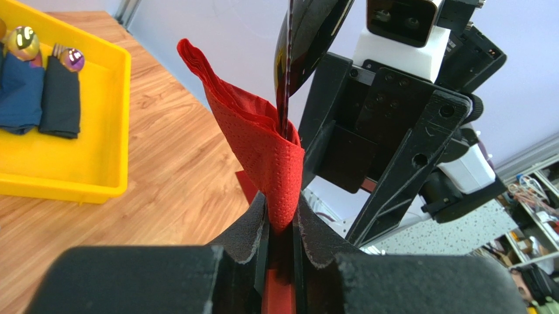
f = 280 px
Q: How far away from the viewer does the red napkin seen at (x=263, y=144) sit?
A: 11.1 centimeters
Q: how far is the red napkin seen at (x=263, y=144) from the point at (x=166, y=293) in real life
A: 8.3 centimeters
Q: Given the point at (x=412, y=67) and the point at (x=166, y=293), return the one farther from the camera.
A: the point at (x=412, y=67)
